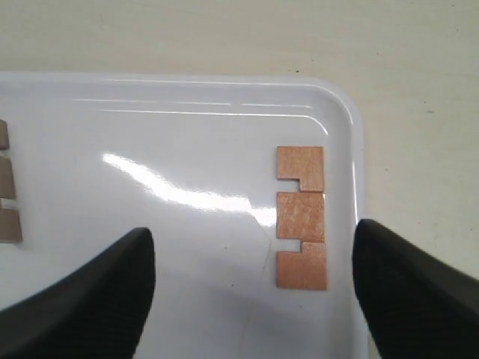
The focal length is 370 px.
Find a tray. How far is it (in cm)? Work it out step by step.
Location: (115, 153)
Opposite edges: (21, 215), (361, 215)
Span in pixels = 361 − 21 = 340 px
Real span ≈ 19.4 cm
Depth = focal length × real span ÷ span in pixels = 370 × 19.4 ÷ 340 = 21.1 cm
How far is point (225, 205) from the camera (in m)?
0.210
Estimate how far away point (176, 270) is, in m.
0.205
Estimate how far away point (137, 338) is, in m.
0.105
